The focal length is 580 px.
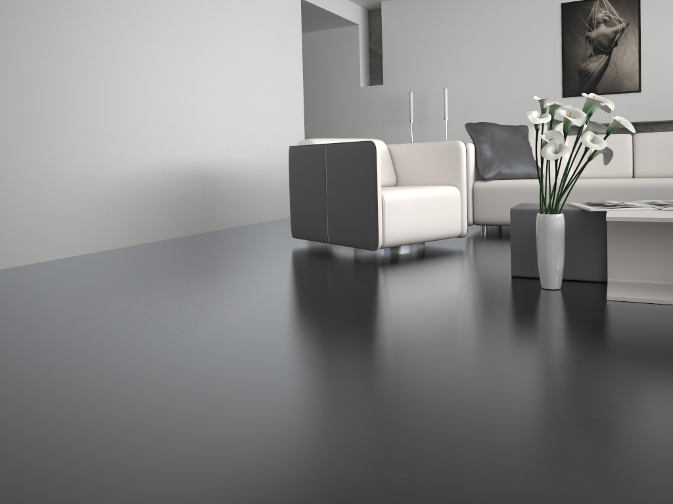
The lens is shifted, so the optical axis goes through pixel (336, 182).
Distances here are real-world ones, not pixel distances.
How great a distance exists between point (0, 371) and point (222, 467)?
2.91 ft

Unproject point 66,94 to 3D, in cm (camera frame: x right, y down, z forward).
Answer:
(-167, -54, 358)

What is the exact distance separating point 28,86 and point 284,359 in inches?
103

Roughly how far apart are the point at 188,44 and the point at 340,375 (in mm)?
3638

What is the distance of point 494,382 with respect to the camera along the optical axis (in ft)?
4.61

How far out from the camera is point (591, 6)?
6.02m

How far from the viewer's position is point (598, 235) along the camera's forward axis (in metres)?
2.47

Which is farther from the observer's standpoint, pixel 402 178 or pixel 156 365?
pixel 402 178

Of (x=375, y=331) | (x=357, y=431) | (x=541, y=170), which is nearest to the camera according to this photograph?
(x=357, y=431)

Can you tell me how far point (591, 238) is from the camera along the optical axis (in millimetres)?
2483

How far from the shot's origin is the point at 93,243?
12.3 ft

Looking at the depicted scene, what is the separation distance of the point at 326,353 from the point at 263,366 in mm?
195

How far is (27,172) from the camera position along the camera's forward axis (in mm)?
3352

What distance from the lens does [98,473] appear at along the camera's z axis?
1.04 metres

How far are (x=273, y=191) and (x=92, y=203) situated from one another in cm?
207

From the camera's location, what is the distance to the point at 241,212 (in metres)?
5.12

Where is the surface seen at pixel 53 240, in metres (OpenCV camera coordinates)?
(-1.71, 0.35, 3.49)

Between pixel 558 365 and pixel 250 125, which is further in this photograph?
pixel 250 125

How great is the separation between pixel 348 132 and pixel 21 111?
179 inches

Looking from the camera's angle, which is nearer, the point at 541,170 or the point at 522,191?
the point at 541,170

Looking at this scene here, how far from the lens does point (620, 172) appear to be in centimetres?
428

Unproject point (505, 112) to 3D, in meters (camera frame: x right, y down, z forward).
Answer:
(1.89, -0.79, 6.48)

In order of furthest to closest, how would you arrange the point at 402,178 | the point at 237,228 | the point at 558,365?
1. the point at 237,228
2. the point at 402,178
3. the point at 558,365
